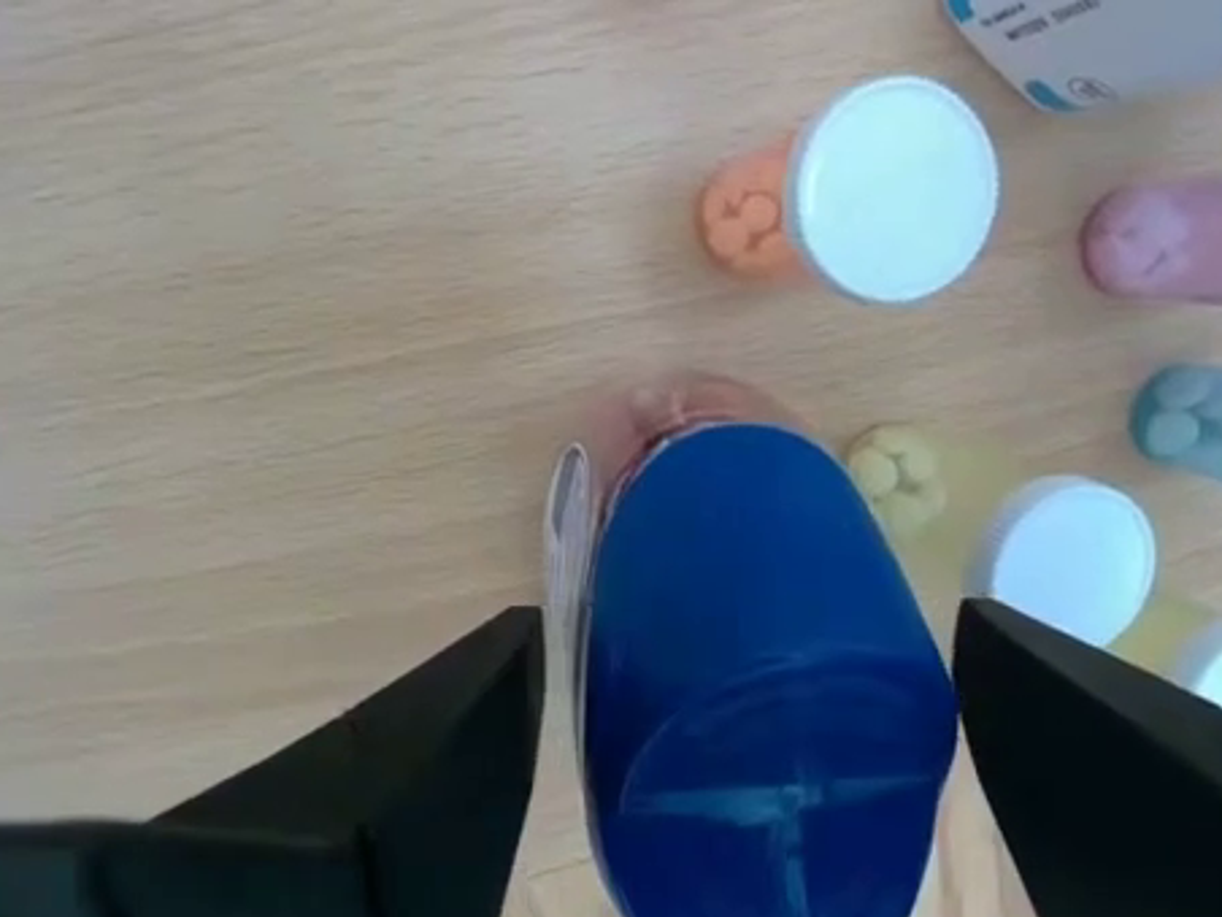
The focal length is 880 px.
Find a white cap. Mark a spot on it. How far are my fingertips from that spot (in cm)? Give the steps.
Where the fingertips would meet: pixel (755, 639), depth ≈ 10.9 cm
White cap: pixel (893, 166), depth ≈ 10.4 cm
Forward = object depth - fingertip depth = 10.4 - 10.9 = -0.5 cm
Right of the fingertips ≈ 1.6 cm
Down from the fingertips ≈ -5.7 cm
Straight-line distance = √(forward² + right² + down²) = √((-0.5)² + 1.6² + (-5.7)²) = 5.9 cm
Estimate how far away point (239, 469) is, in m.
0.157
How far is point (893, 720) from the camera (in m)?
0.088
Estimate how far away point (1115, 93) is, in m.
0.147
